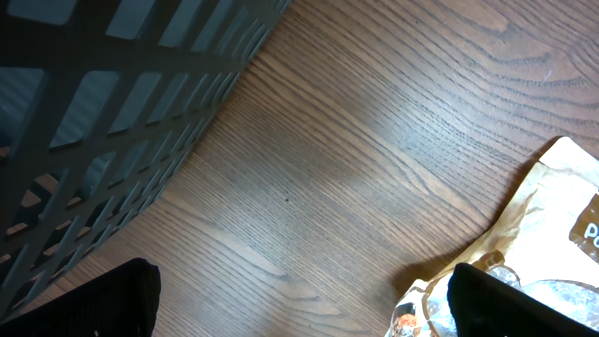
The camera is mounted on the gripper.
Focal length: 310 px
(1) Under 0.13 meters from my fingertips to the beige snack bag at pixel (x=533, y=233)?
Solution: Nope
